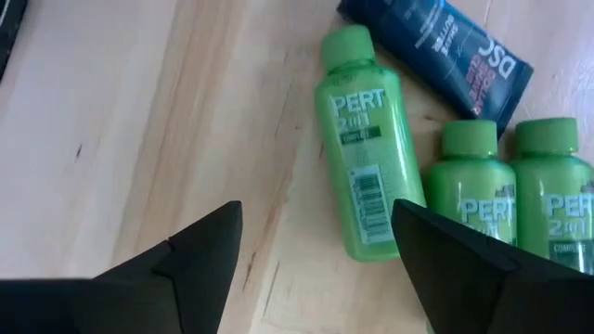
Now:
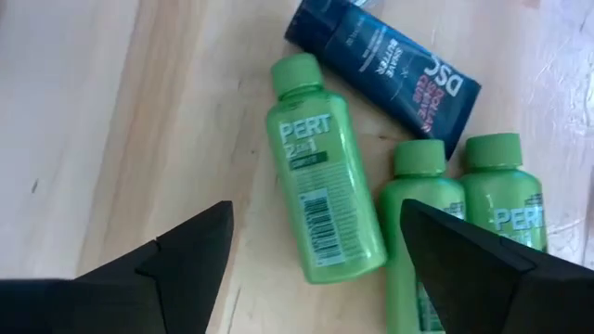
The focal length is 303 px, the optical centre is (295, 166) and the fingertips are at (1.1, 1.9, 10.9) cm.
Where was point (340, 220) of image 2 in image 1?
[390, 198]
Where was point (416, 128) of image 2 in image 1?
[465, 109]
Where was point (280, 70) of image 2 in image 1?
[333, 41]
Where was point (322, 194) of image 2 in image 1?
[373, 170]
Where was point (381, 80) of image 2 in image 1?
[436, 57]
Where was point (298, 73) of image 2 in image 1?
[351, 46]
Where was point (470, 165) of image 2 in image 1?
[520, 149]
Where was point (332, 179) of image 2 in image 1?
[384, 155]
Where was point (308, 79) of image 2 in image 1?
[361, 52]
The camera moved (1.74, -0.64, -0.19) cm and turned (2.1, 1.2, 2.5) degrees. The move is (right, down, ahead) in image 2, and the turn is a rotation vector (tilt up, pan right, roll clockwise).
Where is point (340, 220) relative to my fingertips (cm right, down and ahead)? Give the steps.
In image 1: (390, 198)
Lens distortion: small
Corrected for the turn = (390, 198) rotated by (-2.1, -1.2, -2.5) degrees = (385, 205)
Disparity in x = 385 - 340 = 45 px
Pixels from centre = 385 - 295 = 90 px
Depth = (focal length * move right - pixels from centre * move ahead) / disparity = (303 * 1.74 - 90 * (-0.19)) / 45 = (527.22 - (-17.1)) / 45 = 544.32 / 45 = 12.1 cm
Right of the camera = (x - centre x) * depth / focal length = (340 - 295) * 12.1 / 303 = 1.8 cm
Down from the camera = (y - centre y) * depth / focal length = (220 - 166) * 12.1 / 303 = 2.2 cm
Offset = (right, down, depth) - fingertips = (1.8, 2.2, 12.1) - (1.1, 1.9, 10.9) = (0.7, 0.3, 1.2) cm
Would closing now pinch that exact spot? maybe
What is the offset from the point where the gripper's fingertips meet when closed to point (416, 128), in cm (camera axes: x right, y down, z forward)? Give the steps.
In image 1: (465, 109)
Lens distortion: small
Corrected for the turn = (465, 109) rotated by (-2.1, -1.2, -2.5) degrees = (453, 114)
Disparity in x = 453 - 416 = 37 px
Pixels from centre = 453 - 295 = 158 px
Depth = (focal length * move right - pixels from centre * move ahead) / disparity = (303 * 1.74 - 158 * (-0.19)) / 37 = (527.22 - (-30.02)) / 37 = 557.24 / 37 = 15.1 cm
Right of the camera = (x - centre x) * depth / focal length = (416 - 295) * 15.1 / 303 = 6.0 cm
Down from the camera = (y - centre y) * depth / focal length = (128 - 166) * 15.1 / 303 = -1.9 cm
Offset = (right, down, depth) - fingertips = (6.0, -1.9, 15.1) - (1.1, 1.9, 10.9) = (4.9, -3.8, 4.2) cm
Would closing now pinch that exact spot? no
